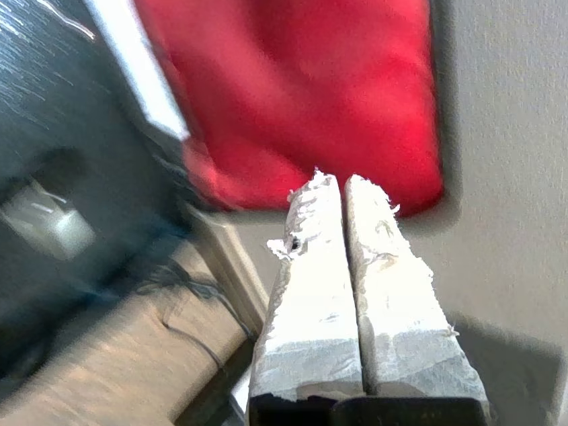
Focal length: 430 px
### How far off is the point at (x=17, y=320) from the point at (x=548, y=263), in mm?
346 millimetres

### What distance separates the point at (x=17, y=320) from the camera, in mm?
284 millimetres

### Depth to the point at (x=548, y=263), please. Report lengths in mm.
276 millimetres

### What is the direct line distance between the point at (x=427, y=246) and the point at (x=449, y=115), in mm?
114 millimetres

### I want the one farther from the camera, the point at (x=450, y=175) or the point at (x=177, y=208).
the point at (x=177, y=208)

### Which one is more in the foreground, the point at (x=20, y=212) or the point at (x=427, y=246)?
the point at (x=20, y=212)

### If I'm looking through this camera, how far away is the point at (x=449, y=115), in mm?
248 millimetres

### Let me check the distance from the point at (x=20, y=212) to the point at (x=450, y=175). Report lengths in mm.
269 millimetres

